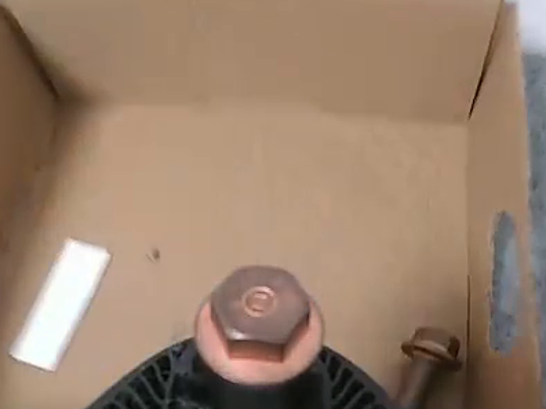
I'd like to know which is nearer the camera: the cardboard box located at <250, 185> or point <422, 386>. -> Looks like point <422, 386>.
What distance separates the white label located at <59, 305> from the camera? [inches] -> About 9.4 inches from the camera.
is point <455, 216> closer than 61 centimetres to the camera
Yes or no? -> Yes
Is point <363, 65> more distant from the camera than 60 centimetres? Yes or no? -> No
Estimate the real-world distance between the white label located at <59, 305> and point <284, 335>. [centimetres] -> Estimated: 15.7 centimetres.
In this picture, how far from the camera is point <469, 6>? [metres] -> It's roughly 0.225 metres from the lens.
